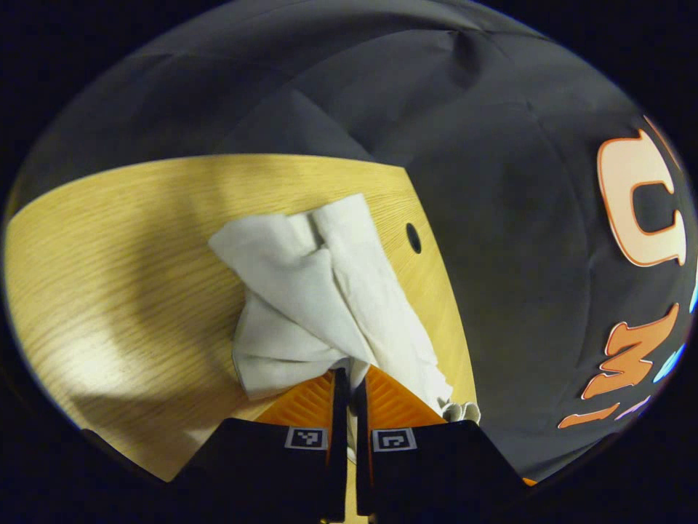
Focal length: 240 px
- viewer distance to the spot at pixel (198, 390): 74 millimeters
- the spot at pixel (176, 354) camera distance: 74 millimeters
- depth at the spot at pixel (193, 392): 72 millimeters
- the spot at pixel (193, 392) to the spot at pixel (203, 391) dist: 5 millimeters
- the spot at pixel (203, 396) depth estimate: 75 millimeters
